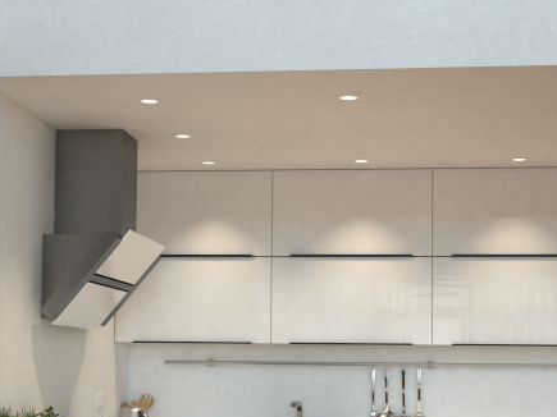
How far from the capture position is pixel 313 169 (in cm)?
619

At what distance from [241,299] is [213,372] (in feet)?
1.80

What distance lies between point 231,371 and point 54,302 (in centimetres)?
184

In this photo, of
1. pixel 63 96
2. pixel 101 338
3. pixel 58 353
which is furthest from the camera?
pixel 101 338

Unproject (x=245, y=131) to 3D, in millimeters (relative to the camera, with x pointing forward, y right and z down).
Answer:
(5193, -151, -348)

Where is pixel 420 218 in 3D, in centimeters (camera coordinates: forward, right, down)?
(609, 76, 5)

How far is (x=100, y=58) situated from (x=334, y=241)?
226 cm

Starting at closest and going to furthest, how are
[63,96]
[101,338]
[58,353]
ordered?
[63,96], [58,353], [101,338]

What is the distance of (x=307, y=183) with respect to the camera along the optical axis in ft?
20.3

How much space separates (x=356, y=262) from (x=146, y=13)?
2311mm

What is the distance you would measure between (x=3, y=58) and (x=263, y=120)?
121cm

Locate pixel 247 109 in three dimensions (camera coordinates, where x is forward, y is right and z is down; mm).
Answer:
(4751, -128, -408)

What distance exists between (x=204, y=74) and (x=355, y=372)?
104 inches

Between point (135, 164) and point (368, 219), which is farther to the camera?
point (368, 219)

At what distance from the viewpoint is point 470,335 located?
5971mm

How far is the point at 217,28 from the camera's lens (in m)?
4.17

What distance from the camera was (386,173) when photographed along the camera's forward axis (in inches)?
242

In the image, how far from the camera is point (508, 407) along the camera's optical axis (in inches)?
245

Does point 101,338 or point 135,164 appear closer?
point 135,164

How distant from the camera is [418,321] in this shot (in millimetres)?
6011

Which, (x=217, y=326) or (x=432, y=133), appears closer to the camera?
(x=432, y=133)

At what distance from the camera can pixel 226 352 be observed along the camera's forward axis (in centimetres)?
642

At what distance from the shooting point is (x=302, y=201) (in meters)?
6.17
